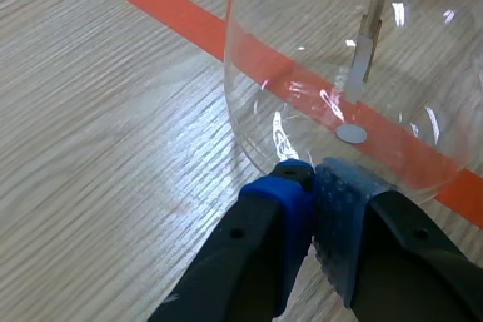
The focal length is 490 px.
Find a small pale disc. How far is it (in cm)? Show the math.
Location: (350, 133)
Endpoints: (336, 129), (366, 138)
Span in the image = √((366 − 336)² + (138 − 129)²) = 31 px
Actual span ≈ 1.4 cm
Distance = focal length × actual span / span in the image = 490 × 1.4 / 31 = 22.1 cm
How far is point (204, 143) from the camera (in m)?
0.19
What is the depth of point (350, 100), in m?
0.23
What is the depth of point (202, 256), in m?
0.10
